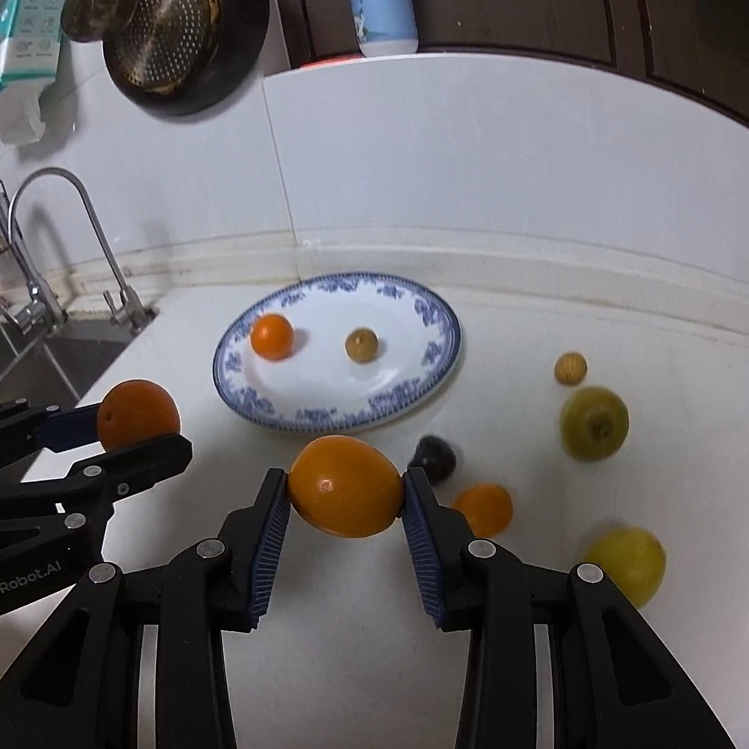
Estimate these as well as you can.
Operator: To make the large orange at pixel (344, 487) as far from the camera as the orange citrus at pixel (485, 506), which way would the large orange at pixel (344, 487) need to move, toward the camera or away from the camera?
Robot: Away from the camera
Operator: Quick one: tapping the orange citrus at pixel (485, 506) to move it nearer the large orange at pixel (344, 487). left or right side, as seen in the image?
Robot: Right
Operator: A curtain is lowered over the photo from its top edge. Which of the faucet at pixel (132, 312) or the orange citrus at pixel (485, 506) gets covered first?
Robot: The faucet
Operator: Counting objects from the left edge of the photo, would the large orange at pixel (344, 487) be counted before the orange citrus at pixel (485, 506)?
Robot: Yes
